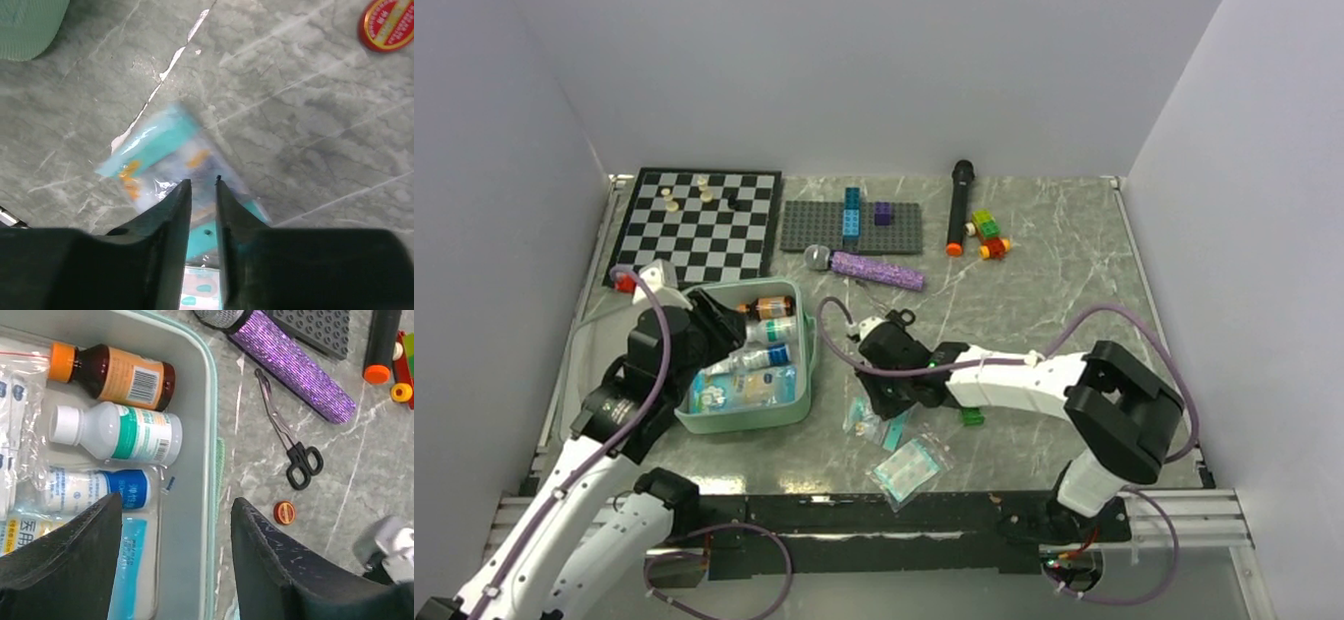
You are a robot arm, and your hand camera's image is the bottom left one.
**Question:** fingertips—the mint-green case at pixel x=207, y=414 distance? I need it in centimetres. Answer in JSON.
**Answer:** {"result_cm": 17.2}

